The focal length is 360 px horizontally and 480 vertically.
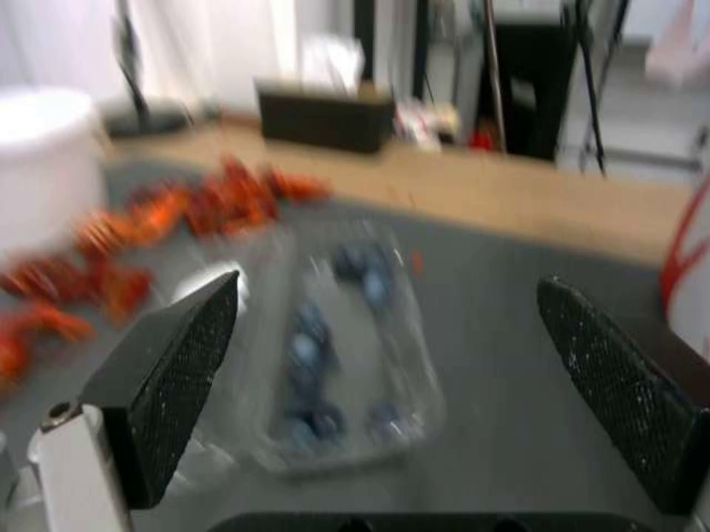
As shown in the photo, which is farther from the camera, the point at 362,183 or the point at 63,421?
the point at 362,183

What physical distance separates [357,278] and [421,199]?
179mm

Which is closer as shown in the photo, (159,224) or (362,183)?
(159,224)

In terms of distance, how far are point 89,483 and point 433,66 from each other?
171.3 centimetres

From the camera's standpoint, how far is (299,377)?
0.771ft

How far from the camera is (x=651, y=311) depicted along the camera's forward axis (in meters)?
0.314

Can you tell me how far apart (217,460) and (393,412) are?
0.109 metres

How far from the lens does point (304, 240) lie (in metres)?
0.396

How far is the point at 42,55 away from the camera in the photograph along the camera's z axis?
38.11 inches

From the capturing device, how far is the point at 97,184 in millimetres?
424

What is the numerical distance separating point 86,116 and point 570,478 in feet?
1.656

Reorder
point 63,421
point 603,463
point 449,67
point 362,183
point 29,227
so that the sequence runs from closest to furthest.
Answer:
point 63,421 → point 603,463 → point 29,227 → point 362,183 → point 449,67

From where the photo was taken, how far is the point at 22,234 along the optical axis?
0.351 m

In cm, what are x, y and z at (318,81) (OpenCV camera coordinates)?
(-6.7, -24.6, 63.1)

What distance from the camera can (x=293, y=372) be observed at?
0.781 ft

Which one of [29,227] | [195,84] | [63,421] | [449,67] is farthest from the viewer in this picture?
[449,67]

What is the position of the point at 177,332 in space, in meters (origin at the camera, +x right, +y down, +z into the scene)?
(-0.043, 0.012, 0.087)

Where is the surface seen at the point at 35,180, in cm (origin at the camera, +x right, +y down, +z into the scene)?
(-31.0, -6.4, 34.5)

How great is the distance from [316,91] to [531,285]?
41.5cm

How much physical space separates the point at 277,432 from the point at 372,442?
0.059 meters

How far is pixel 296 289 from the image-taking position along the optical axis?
1.089 ft

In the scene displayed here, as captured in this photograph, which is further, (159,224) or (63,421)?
(159,224)

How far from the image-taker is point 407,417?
0.763 ft
